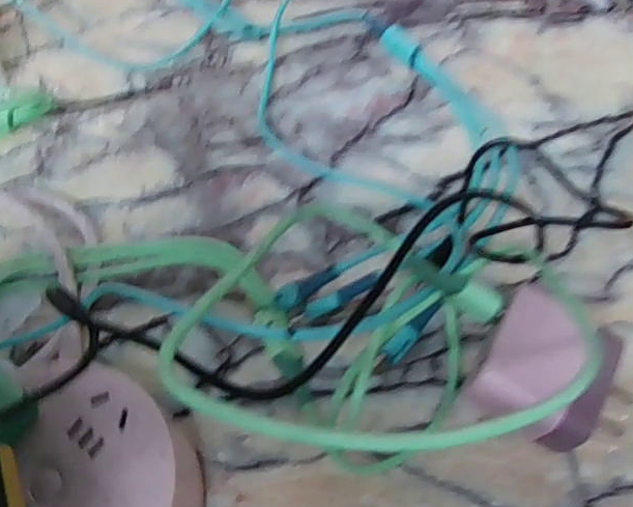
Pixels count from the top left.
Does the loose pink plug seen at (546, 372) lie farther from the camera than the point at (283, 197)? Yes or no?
No.

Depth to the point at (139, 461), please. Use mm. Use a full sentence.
In camera coordinates, the point at (139, 461) has a depth of 227 mm.

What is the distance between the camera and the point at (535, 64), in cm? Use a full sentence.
Seen from the camera, the point at (535, 64) lies at a depth of 33.0 cm.

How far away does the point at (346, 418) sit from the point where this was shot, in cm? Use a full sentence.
The range from the camera to the point at (346, 418) is 25.0 cm.

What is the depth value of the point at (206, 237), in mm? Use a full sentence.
The depth of the point at (206, 237) is 309 mm.

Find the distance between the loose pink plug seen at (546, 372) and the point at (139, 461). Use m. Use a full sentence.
In the real scene, the loose pink plug seen at (546, 372) and the point at (139, 461) are separated by 0.141 m, point to point.

